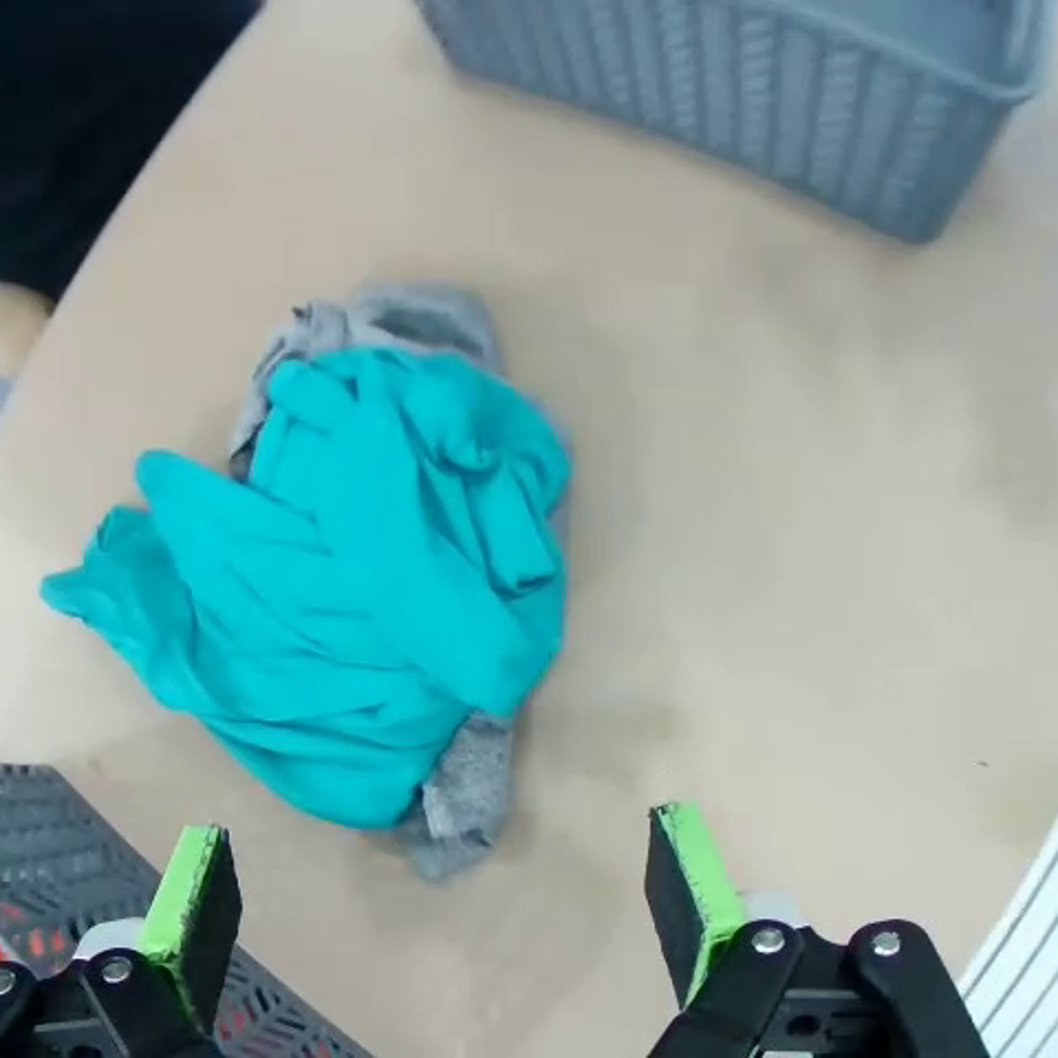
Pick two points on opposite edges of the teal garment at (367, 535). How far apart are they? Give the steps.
Actual size ≈ 18.4 cm
Edges: (211, 731), (495, 376)
Size in the image = sqrt((495 - 211)^2 + (731 - 376)^2) = 455 px
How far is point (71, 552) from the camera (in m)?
0.410
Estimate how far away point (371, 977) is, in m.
0.335
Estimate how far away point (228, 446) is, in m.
0.388
